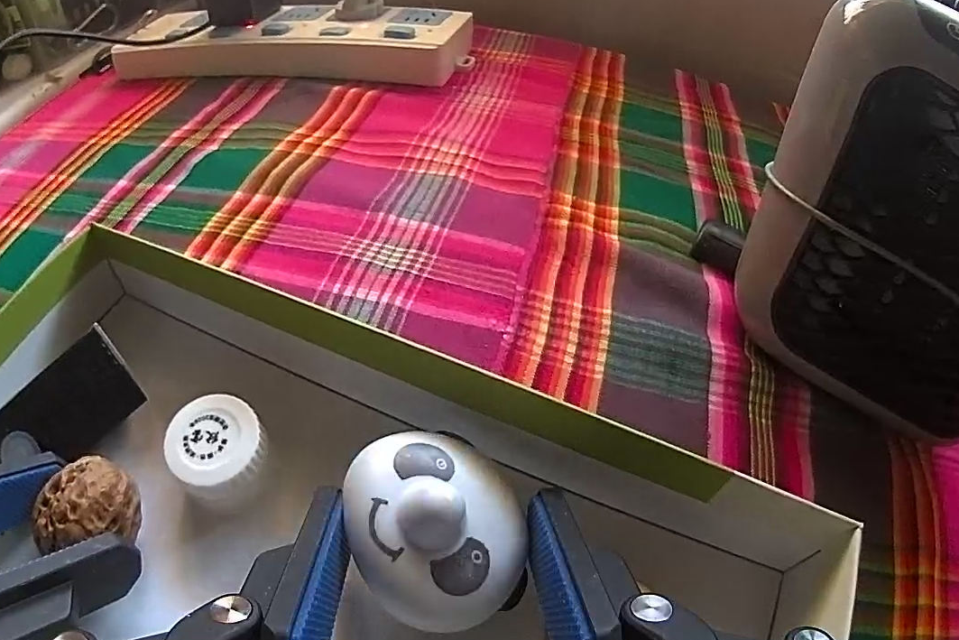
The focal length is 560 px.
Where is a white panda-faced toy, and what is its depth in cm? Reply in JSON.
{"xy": [435, 522], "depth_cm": 10.2}
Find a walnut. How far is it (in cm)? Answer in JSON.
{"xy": [88, 497], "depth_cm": 11.0}
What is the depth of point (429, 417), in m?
0.141
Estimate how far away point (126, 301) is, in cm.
18.1
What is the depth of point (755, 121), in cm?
28.5
